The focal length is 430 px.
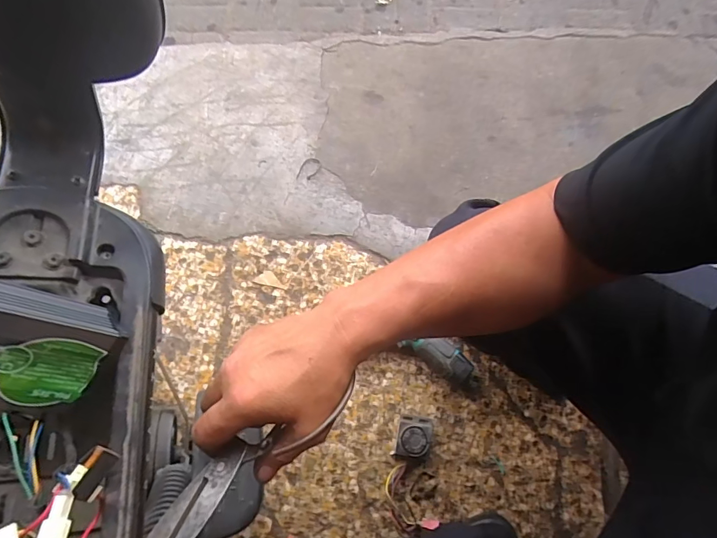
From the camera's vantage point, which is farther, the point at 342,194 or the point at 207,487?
the point at 342,194

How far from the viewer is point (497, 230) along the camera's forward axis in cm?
32.9

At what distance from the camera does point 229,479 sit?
291mm

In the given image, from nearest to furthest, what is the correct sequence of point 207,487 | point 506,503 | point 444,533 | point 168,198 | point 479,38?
point 207,487 → point 444,533 → point 506,503 → point 168,198 → point 479,38

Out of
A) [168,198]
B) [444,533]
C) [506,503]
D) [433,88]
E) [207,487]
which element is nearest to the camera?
[207,487]

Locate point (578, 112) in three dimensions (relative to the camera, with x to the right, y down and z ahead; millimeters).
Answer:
(528, -376, 1025)

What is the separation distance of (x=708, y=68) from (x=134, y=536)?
1.45 metres

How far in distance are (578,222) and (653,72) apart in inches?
42.53

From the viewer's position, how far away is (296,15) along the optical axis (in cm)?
122.3

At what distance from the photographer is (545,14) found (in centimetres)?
120.4

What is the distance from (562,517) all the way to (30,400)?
29.23 inches

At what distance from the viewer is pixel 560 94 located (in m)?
1.06

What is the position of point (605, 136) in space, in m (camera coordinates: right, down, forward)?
(0.565, -0.302, 0.973)

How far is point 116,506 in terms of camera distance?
28.4 cm

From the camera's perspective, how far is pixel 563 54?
1.12 m

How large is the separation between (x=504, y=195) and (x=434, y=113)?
281 mm

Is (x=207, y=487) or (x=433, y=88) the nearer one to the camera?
(x=207, y=487)

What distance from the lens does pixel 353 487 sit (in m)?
0.71

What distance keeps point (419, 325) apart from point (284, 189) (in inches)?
25.93

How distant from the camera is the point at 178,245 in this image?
858 millimetres

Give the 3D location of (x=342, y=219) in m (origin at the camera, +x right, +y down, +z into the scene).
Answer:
(-0.032, -0.100, 0.875)

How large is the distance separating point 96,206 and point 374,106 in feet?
2.67
